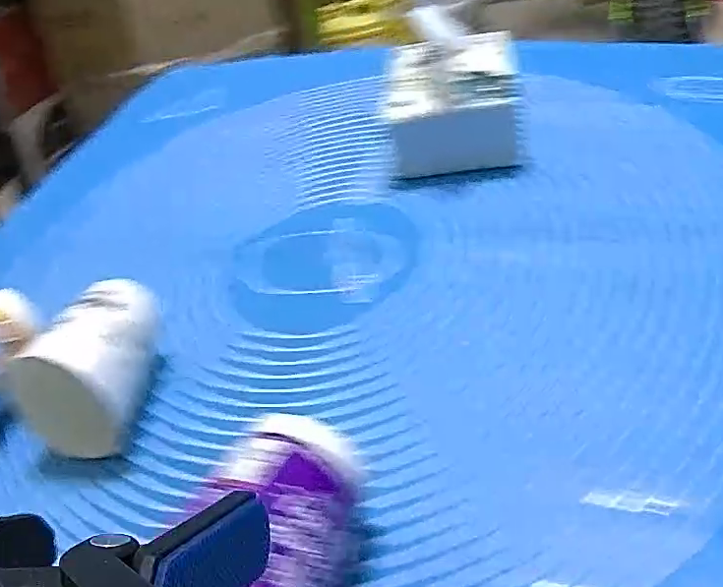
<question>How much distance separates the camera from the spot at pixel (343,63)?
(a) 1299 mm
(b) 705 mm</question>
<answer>b</answer>
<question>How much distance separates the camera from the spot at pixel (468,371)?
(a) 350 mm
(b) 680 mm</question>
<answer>a</answer>
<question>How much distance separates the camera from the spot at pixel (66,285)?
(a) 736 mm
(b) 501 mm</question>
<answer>b</answer>
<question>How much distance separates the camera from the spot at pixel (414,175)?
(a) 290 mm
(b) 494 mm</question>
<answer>b</answer>
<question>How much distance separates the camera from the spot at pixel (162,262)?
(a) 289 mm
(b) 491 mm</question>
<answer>b</answer>
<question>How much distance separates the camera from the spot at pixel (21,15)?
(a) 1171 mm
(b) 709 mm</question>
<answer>a</answer>
